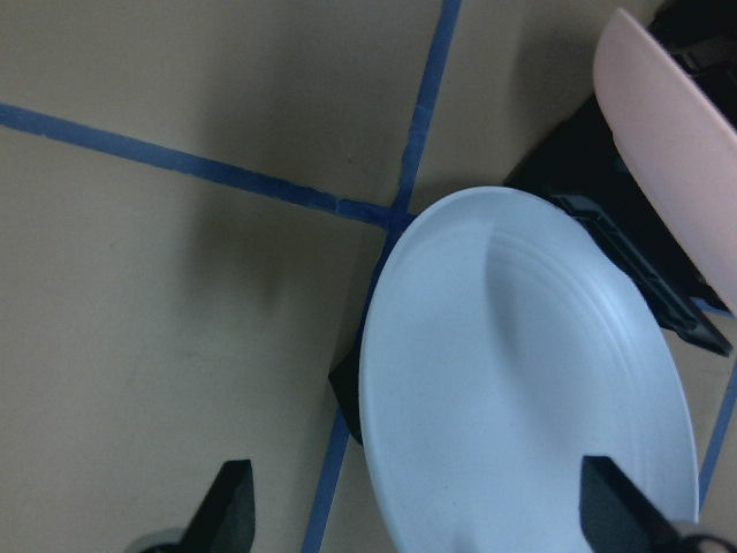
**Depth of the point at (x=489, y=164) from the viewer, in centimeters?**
Roughly 28.3 cm.

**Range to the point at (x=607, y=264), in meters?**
Roughly 0.268 m.

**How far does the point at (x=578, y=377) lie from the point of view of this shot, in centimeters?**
Roughly 27.5 cm.

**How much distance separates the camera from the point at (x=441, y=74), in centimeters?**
Roughly 27.1 cm.

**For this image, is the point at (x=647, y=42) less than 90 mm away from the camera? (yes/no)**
No.

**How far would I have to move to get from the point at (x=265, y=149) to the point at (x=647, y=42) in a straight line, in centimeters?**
Roughly 16.5 cm.

